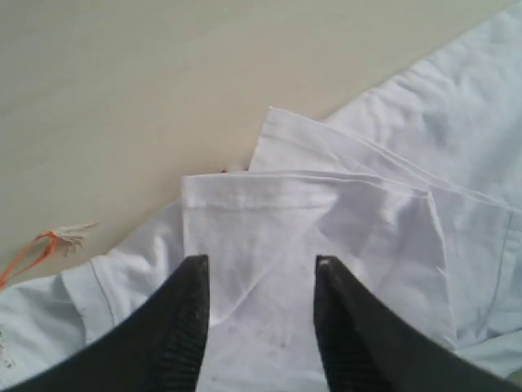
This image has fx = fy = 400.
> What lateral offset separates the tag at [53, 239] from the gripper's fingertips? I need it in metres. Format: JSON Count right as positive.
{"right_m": -0.141}
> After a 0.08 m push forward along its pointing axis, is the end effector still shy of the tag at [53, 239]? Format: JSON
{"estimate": true}
